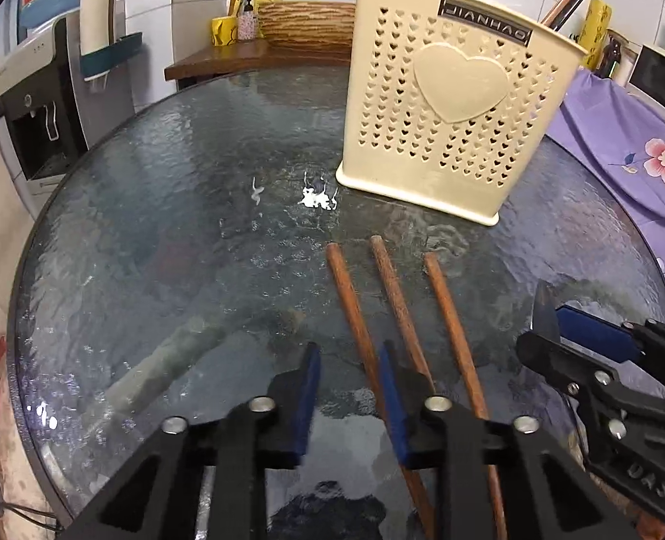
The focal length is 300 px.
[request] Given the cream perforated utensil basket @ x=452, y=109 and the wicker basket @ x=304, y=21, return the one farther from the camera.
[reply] The wicker basket.
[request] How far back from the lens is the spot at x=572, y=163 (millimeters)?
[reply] Around 357 mm.
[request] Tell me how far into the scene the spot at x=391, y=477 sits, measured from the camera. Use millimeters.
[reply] Around 101 mm.
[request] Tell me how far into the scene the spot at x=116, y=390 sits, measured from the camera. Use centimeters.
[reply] Around 11.1 cm.
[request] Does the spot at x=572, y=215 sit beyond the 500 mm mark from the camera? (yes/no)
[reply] No.
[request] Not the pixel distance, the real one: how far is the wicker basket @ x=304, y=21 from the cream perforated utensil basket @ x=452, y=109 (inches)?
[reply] Around 23.8 in.
